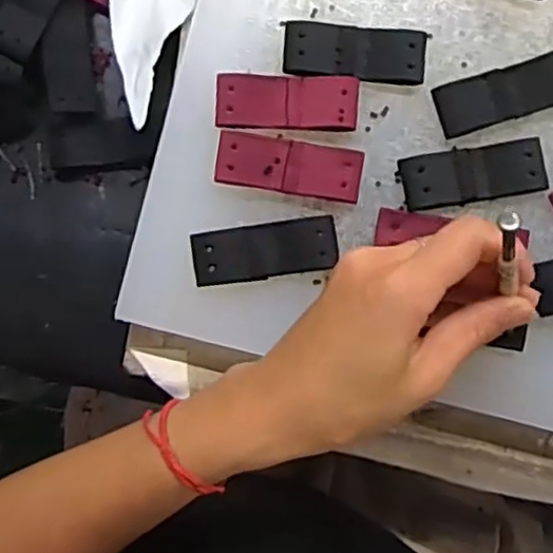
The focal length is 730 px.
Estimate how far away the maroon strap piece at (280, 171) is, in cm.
34.3
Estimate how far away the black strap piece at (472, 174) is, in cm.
33.7
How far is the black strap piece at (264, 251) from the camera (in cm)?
34.0
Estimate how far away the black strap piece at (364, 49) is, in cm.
34.4
